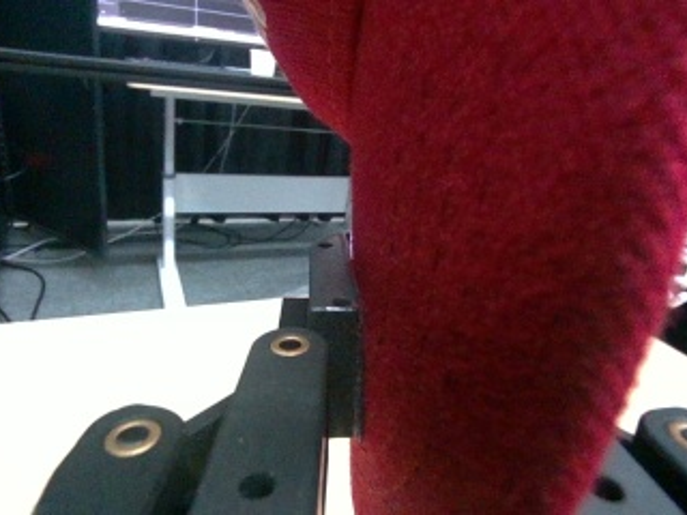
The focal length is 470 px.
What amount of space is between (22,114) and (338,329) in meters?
1.861

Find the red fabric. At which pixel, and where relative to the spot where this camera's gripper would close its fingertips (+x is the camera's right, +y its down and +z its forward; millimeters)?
[535, 239], offset (16, -10, -64)

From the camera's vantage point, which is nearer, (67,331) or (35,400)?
(35,400)

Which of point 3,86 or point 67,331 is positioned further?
point 3,86

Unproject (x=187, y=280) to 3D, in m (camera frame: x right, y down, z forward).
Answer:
(-0.566, 0.082, 1.668)

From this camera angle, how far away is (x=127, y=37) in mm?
1360

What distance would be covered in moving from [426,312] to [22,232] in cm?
213.5

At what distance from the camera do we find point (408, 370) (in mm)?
71

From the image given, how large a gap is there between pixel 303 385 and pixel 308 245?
2.059 m

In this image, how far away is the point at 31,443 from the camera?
1.018 feet

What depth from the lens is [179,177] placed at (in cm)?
155.7

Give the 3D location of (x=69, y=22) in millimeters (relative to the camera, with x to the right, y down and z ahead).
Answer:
(-731, -628, 1203)

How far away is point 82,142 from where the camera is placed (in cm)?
139.5

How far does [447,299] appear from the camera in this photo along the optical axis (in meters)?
0.061

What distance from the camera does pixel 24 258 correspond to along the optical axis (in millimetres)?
1624

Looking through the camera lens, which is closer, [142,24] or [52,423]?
[52,423]

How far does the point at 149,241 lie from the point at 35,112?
63.4cm

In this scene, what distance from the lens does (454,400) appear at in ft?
0.206
